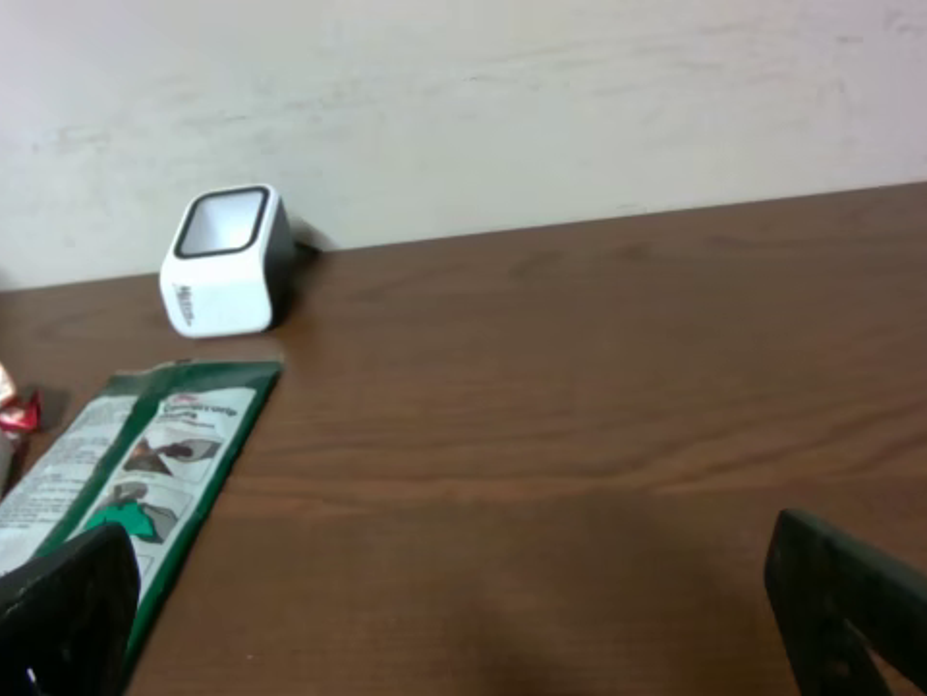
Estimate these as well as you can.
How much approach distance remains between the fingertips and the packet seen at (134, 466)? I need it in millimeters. About 226 mm
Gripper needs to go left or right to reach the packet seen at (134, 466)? Left
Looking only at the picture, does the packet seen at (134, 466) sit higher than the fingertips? Yes
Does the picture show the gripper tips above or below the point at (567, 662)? Above
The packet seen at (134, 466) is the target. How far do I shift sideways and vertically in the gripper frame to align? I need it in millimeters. Left: 179 mm and down: 142 mm
